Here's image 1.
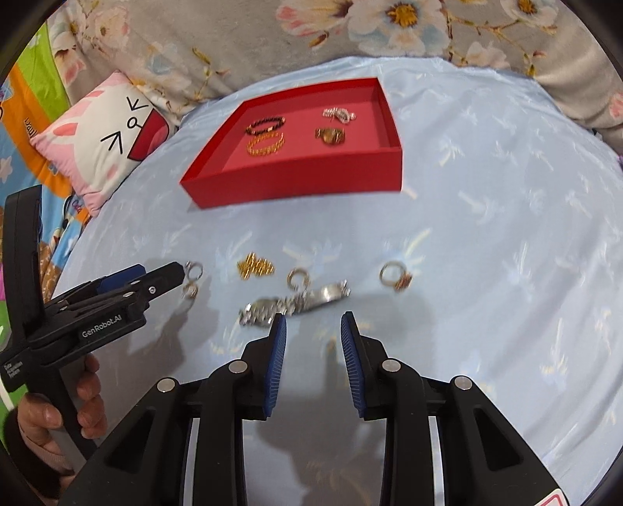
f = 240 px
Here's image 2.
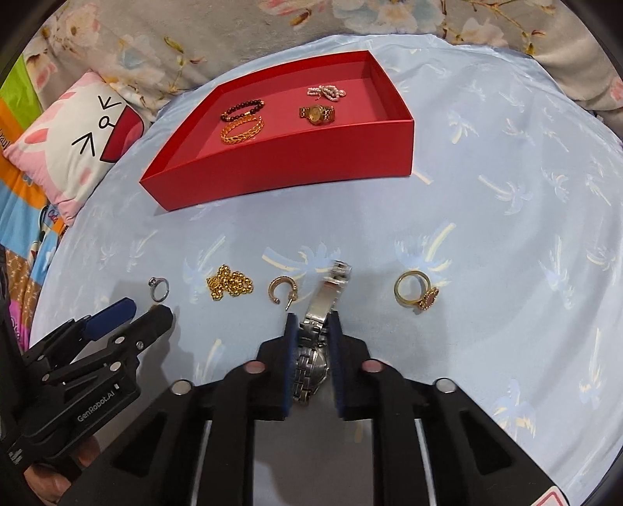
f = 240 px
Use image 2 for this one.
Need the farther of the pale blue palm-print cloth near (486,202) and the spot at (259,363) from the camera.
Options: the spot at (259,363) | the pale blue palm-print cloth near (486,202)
the pale blue palm-print cloth near (486,202)
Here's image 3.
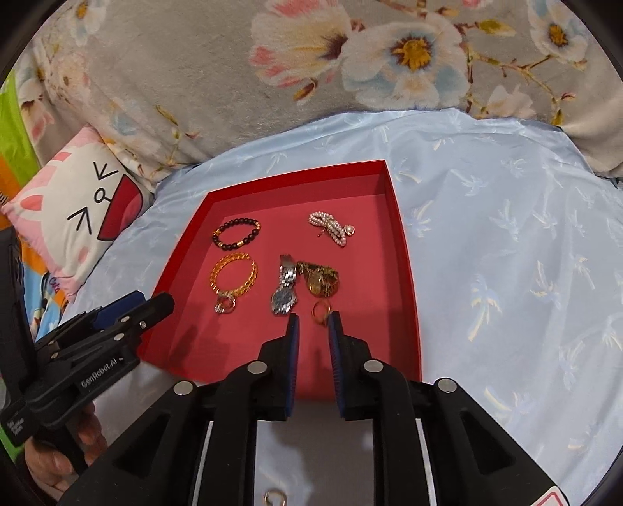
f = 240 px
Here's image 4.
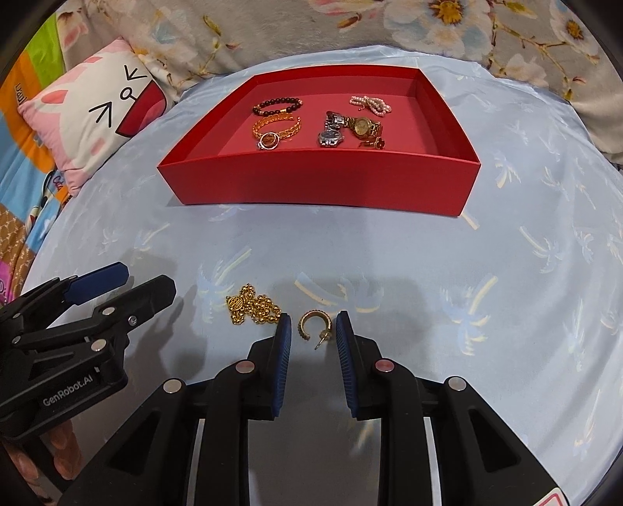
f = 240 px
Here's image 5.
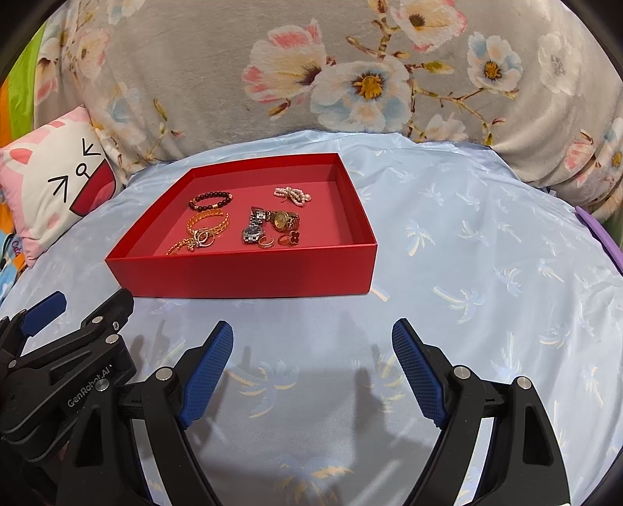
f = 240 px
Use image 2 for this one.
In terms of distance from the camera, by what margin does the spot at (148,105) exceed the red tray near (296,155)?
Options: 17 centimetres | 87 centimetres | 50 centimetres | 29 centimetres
29 centimetres
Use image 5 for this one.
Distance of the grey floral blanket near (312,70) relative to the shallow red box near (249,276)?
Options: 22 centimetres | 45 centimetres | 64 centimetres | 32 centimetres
45 centimetres
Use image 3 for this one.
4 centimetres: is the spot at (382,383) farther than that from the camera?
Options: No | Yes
Yes
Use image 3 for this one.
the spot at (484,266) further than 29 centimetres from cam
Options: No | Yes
No
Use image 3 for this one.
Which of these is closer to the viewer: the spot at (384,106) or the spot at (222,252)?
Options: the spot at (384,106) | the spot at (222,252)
the spot at (222,252)
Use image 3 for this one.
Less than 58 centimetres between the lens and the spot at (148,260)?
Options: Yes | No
Yes
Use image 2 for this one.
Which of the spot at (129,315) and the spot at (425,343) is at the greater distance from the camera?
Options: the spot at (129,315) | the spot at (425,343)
the spot at (129,315)
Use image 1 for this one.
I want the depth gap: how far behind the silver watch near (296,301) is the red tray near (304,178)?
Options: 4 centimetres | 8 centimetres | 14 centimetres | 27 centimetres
4 centimetres
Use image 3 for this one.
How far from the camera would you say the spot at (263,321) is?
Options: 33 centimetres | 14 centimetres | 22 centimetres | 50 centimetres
22 centimetres
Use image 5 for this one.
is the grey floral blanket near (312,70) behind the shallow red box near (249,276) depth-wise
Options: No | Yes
Yes
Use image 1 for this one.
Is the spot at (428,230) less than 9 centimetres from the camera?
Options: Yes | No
No
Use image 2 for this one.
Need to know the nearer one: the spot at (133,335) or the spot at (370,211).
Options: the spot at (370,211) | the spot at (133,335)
the spot at (133,335)
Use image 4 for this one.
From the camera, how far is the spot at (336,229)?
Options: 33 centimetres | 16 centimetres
16 centimetres
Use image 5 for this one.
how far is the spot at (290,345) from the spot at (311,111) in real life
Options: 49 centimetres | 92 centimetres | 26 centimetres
49 centimetres
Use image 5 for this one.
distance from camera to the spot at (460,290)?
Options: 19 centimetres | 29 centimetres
19 centimetres
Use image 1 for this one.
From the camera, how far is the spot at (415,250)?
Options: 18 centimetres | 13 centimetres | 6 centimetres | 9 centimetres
18 centimetres
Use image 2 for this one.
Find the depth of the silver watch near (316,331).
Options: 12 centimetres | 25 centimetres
12 centimetres
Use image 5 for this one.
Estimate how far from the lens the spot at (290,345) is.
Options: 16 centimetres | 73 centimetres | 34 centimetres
16 centimetres
